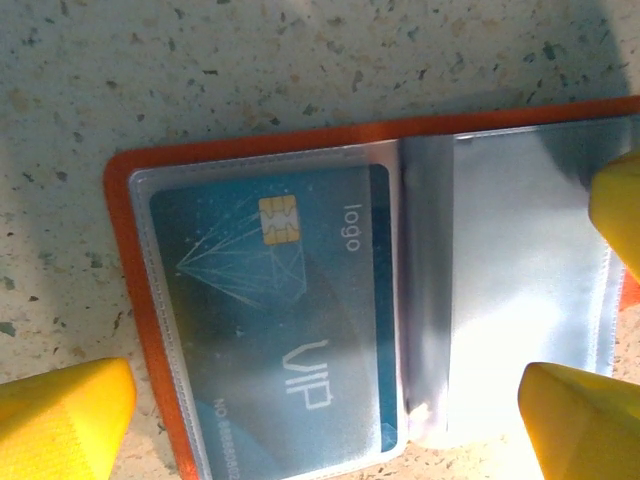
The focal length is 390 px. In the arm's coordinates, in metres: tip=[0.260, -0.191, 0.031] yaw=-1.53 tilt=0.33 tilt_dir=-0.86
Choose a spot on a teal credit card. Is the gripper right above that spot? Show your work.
Teal credit card: pixel (278, 265)
Going straight down, the gripper lands at: (316, 362)
Offset right in the picture ≈ -0.009 m
Offset up in the picture ≈ 0.027 m
Picture right, in the arm's axes = (cos(yaw), sin(yaw)) = (cos(-1.53), sin(-1.53)) = (0.041, -0.999)
Picture up, in the arm's axes = (-sin(yaw), cos(yaw)) = (0.999, 0.041)
Move = offset right × picture right + offset up × picture up = -0.009 × (0.041, -0.999) + 0.027 × (0.999, 0.041) = (0.027, 0.010) m
Goal = tip + move = (0.260, -0.191) + (0.027, 0.010) = (0.287, -0.181) m
Distance to move = √(0.027² + 0.010²) = 0.029 m
Lined up (within 0.02 m)? 0.029 ≥ 0.02, so no
